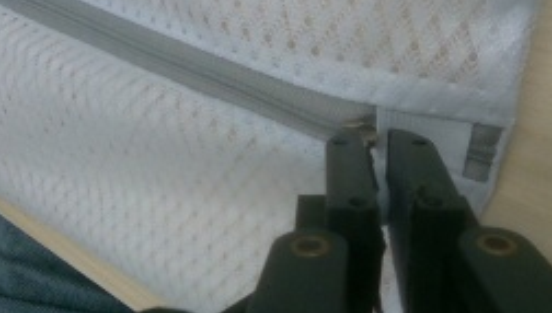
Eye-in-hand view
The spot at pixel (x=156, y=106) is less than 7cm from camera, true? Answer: Nope
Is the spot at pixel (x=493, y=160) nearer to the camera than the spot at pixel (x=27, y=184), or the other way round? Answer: The spot at pixel (x=493, y=160), it seems.
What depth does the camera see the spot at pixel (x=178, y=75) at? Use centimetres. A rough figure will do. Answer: It's 18cm away.
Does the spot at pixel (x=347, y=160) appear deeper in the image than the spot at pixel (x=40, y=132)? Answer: Nope
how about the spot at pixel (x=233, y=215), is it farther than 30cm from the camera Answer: Nope
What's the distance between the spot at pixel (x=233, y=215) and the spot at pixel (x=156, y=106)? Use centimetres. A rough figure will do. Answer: Roughly 5cm.
